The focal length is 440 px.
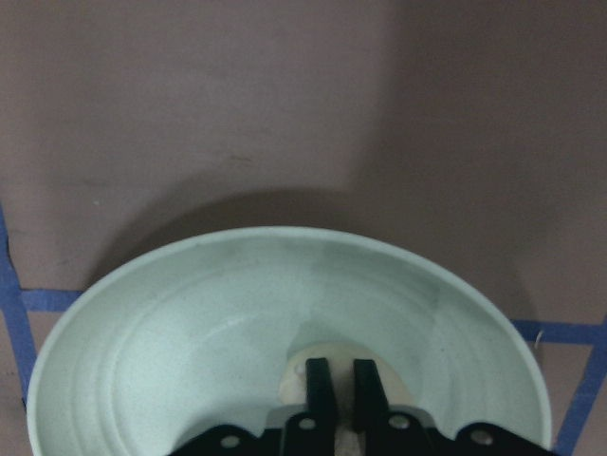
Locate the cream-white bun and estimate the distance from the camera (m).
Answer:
(335, 351), 0.168 m

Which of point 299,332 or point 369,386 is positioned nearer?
point 369,386

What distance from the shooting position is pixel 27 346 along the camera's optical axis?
0.599 feet

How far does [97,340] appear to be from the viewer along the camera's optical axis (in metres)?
0.164

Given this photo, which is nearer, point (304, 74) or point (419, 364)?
point (304, 74)

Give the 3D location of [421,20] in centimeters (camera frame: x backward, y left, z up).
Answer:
(-13.2, -3.4, 6.2)

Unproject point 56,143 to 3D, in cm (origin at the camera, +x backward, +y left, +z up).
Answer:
(-15.0, 8.6, 2.8)

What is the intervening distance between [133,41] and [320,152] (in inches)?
2.68

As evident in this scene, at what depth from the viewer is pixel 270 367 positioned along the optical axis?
0.587 feet

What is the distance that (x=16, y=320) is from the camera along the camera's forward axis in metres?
0.178

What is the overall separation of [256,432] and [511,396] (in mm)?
106

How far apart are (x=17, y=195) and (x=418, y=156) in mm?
142

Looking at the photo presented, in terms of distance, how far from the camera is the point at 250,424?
0.191 m

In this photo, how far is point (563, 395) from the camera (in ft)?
0.612

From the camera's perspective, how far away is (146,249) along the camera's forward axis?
0.164 meters

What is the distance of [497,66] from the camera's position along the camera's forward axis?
0.449ft

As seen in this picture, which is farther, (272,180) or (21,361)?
(21,361)

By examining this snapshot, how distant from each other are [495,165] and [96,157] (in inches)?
5.38
